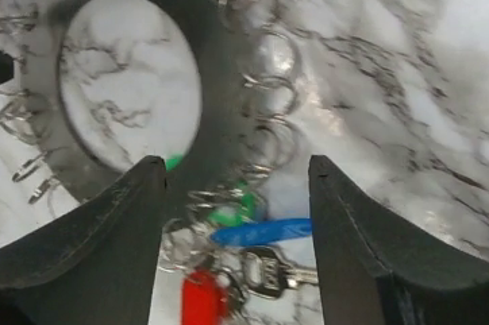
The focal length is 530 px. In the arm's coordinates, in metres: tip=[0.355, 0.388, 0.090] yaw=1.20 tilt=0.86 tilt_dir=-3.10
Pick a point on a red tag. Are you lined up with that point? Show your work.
Red tag: pixel (200, 293)
Spot straight below the gripper: (315, 129)
Offset right in the picture ≈ -0.055 m
Offset up in the picture ≈ -0.079 m
Picture right, in the arm's axes = (cos(yaw), sin(yaw)) = (cos(1.20), sin(1.20)) = (0.362, 0.932)
Picture up, in the arm's axes = (-sin(yaw), cos(yaw)) = (-0.932, 0.362)
Move = offset right × picture right + offset up × picture up = -0.055 × (0.362, 0.932) + (-0.079) × (-0.932, 0.362) = (0.054, -0.080) m
Goal = tip + move = (0.355, 0.388) + (0.054, -0.080) = (0.409, 0.308) m
Distance to move = √(0.054² + (-0.080)²) = 0.097 m
Lined up (within 0.02 m)? 0.097 ≥ 0.02, so no
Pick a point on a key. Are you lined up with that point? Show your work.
Key: pixel (269, 275)
Spot straight below the gripper: (315, 129)
Offset right in the picture ≈ -0.021 m
Offset up in the picture ≈ -0.066 m
Picture right, in the arm's axes = (cos(yaw), sin(yaw)) = (cos(1.20), sin(1.20)) = (0.362, 0.932)
Picture up, in the arm's axes = (-sin(yaw), cos(yaw)) = (-0.932, 0.362)
Move = offset right × picture right + offset up × picture up = -0.021 × (0.362, 0.932) + (-0.066) × (-0.932, 0.362) = (0.054, -0.043) m
Goal = tip + move = (0.355, 0.388) + (0.054, -0.043) = (0.409, 0.345) m
Distance to move = √(0.054² + (-0.043)²) = 0.069 m
Lined up (within 0.02 m)? 0.069 ≥ 0.02, so no
